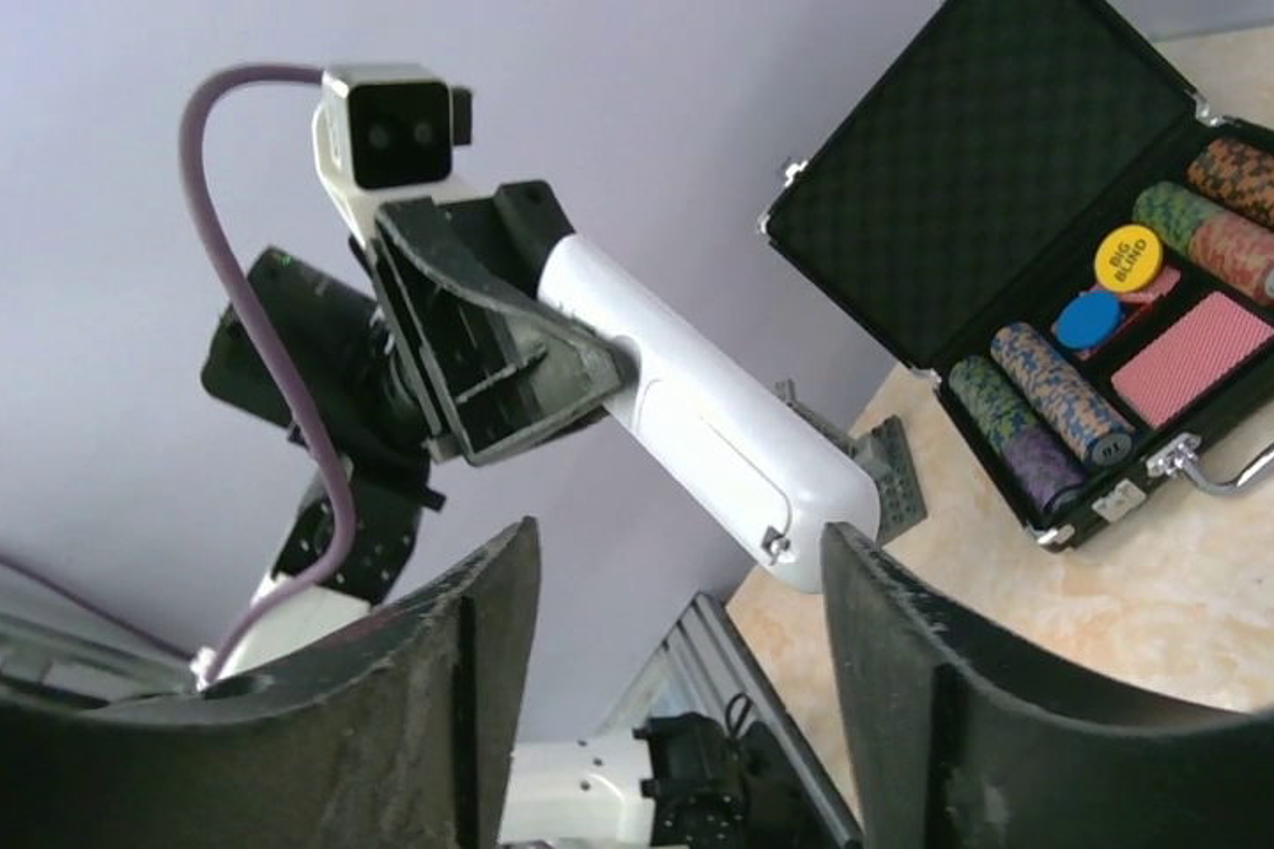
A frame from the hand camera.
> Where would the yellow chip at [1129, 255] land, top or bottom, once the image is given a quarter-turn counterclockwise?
top
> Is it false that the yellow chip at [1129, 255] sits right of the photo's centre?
no
